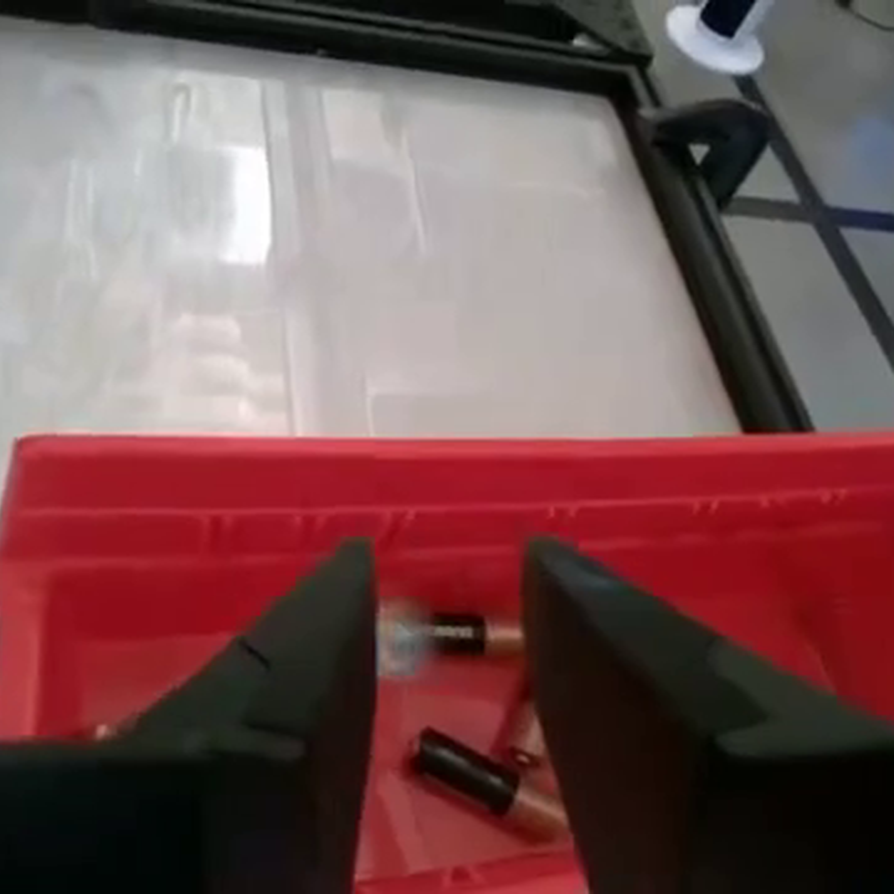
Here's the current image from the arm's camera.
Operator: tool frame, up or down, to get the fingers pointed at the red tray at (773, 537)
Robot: It's down in the gripper's frame.
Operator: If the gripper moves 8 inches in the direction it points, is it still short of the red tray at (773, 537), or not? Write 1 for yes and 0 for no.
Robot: 0
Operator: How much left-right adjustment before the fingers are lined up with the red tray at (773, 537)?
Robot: Something like 4.8 inches to the right.
